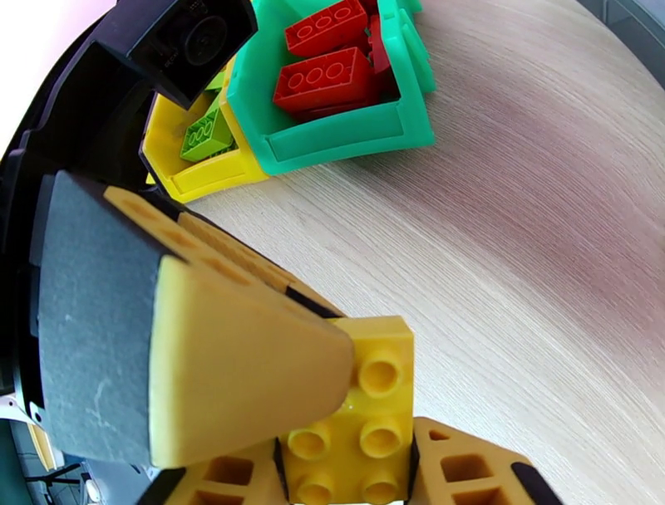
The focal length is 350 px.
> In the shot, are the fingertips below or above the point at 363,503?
above
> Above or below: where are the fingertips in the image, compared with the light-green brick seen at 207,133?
below
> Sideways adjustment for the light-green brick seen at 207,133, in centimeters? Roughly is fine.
12 centimeters to the left
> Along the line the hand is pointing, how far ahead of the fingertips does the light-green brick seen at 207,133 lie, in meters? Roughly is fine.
about 0.23 meters
